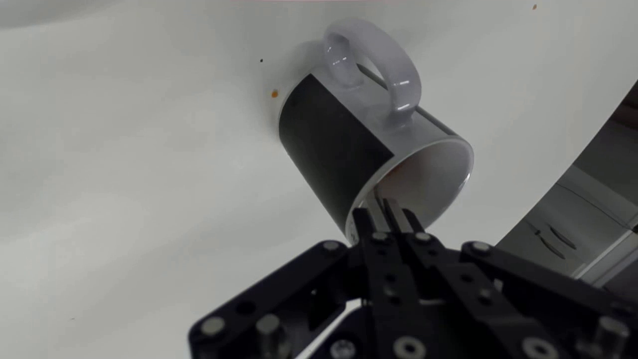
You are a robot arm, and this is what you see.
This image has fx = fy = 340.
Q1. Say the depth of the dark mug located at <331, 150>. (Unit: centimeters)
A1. Roughly 19.5 cm from the viewpoint.

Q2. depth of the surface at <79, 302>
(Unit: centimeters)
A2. Depth: 26.6 cm.

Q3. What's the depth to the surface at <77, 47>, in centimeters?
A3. Depth: 16.0 cm.

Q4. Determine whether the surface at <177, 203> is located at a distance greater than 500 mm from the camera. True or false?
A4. False.

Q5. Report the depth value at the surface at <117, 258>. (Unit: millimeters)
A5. 255 mm or so.

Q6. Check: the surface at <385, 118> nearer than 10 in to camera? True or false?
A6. True.

